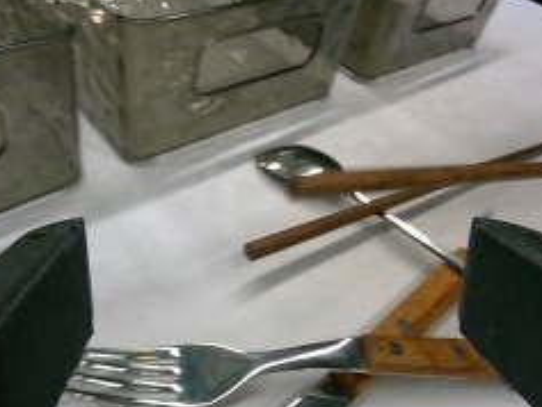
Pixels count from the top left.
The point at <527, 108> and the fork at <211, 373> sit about 12.2 in from each other.
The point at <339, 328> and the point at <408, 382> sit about 1.3 in from each other.
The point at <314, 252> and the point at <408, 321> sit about 2.0 in from each other.
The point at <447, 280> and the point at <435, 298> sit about 0.5 in from each other.
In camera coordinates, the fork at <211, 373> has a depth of 6.8 in.
